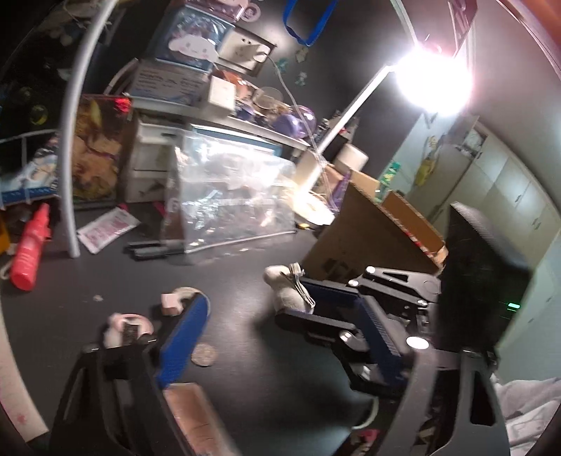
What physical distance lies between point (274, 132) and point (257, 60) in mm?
213

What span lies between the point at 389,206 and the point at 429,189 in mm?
2601

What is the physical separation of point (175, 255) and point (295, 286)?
0.553ft

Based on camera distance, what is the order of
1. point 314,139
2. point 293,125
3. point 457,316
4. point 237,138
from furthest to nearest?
1. point 314,139
2. point 293,125
3. point 237,138
4. point 457,316

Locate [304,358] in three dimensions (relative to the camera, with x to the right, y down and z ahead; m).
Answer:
(0.030, 0.144, 0.232)

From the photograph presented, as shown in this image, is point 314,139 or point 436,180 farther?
point 436,180

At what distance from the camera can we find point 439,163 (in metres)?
2.08

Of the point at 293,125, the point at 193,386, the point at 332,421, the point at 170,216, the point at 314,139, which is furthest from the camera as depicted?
the point at 314,139

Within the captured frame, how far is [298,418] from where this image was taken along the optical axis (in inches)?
6.54

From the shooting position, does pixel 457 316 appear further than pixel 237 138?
No

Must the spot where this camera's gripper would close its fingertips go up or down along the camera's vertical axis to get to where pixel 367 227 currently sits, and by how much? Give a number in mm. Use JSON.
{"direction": "up", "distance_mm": 49}

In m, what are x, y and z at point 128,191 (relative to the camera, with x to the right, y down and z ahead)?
(-0.222, -0.071, 0.257)

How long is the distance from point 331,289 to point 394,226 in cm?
11.3

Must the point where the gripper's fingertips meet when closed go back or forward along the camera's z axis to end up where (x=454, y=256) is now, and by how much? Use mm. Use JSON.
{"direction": "back", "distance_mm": 18}

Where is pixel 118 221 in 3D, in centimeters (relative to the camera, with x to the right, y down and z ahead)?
(-21.8, -2.4, 23.3)

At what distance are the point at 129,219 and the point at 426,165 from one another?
2.69 meters

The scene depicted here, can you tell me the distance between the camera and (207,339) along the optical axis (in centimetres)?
19.6

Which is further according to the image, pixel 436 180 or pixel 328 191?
pixel 436 180

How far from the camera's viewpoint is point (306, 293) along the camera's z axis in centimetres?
17.2

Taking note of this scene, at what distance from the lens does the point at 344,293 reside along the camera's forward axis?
167 millimetres

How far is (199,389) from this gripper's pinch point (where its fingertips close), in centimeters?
11.6

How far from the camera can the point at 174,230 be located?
0.843 feet

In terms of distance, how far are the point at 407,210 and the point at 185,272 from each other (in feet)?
1.28

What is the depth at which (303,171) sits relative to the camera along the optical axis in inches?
20.72

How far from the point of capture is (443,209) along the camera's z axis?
7.047 ft

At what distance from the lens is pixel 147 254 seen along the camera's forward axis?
22.4cm

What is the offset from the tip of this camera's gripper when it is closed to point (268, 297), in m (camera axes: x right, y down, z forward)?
(-0.014, 0.043, 0.152)
